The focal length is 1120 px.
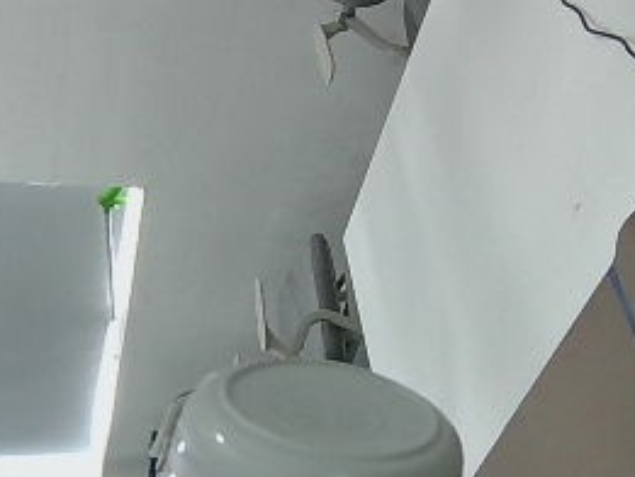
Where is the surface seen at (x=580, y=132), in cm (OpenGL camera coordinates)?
(26.2, 10.6, -110.5)

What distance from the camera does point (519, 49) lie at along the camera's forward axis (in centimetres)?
124.3

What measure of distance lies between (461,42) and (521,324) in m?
0.39

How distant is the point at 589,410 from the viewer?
0.87m

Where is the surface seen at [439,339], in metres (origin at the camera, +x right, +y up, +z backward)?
(0.158, -0.131, -1.459)

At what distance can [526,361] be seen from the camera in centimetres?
120.9

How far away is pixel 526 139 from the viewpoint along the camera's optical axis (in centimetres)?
121.9

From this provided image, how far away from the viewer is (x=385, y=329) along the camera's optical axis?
1662 millimetres

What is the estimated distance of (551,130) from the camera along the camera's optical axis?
1168 mm

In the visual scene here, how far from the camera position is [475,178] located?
4.452 ft

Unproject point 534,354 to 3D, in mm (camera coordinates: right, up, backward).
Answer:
(232, -124, -1196)

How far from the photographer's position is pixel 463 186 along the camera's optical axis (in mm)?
1390

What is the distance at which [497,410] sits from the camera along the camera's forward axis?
4.203 feet
